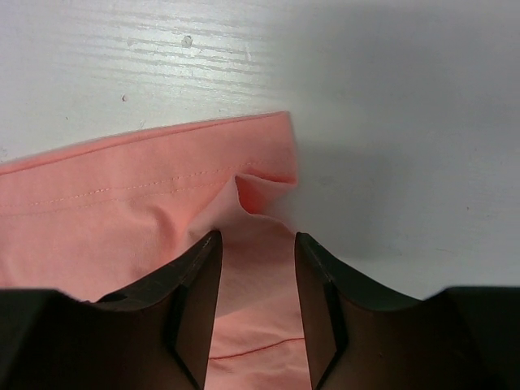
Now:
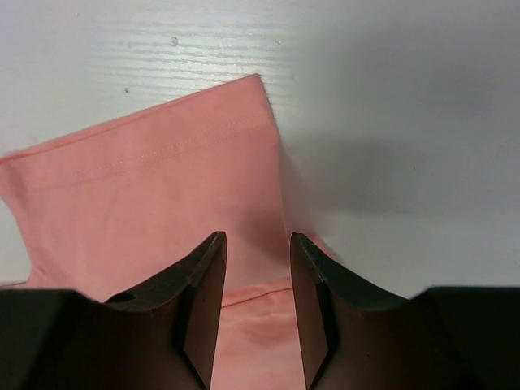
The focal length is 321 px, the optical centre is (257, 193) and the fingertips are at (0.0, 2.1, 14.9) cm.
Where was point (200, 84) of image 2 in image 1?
[217, 96]
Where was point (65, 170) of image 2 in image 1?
[37, 195]
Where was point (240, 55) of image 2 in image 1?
[271, 63]
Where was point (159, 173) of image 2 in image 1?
[151, 208]
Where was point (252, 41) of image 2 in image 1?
[287, 47]
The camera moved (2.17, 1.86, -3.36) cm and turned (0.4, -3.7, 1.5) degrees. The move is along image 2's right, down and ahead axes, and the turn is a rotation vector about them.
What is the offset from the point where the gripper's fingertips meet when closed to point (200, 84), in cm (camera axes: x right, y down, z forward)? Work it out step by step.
In image 1: (217, 96)
Lens distortion: small
Corrected for the turn = (217, 96) rotated by (-0.4, 3.7, -1.5) degrees = (236, 100)
Parallax in x = 236 - 200 = 36 px
Pixels from centre = 236 - 257 = -21 px
Depth = (focal length * move right - pixels from centre * move ahead) / parallax = (321 * 2.17 - (-21) * (-3.36)) / 36 = (696.57 - 70.56) / 36 = 626.01 / 36 = 17.4 cm
Right of the camera = (x - centre x) * depth / focal length = (200 - 257) * 17.4 / 321 = -3.1 cm
Down from the camera = (y - centre y) * depth / focal length = (84 - 193) * 17.4 / 321 = -5.9 cm
From the fingertips = (right, down, depth) - fingertips = (-3.1, -5.9, 17.4) - (0.0, 2.1, 14.9) = (-3.1, -8.0, 2.5) cm
Would the fingertips close on that exact spot? no
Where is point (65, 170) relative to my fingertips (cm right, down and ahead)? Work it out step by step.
In image 1: (37, 195)
Lens distortion: small
Corrected for the turn = (37, 195) rotated by (-0.4, 3.7, -1.5) degrees = (66, 202)
Parallax in y = 202 - 170 = 32 px
Pixels from centre = 202 - 193 = 9 px
Depth = (focal length * move down - pixels from centre * move ahead) / parallax = (321 * 1.86 - 9 * (-3.36)) / 32 = (597.06 - (-30.24)) / 32 = 627.3 / 32 = 19.6 cm
Right of the camera = (x - centre x) * depth / focal length = (65 - 257) * 19.6 / 321 = -11.7 cm
Down from the camera = (y - centre y) * depth / focal length = (170 - 193) * 19.6 / 321 = -1.4 cm
From the fingertips = (right, down, depth) - fingertips = (-11.7, -1.4, 19.6) - (0.0, 2.1, 14.9) = (-11.7, -3.5, 4.7) cm
Would the fingertips close on that exact spot? no
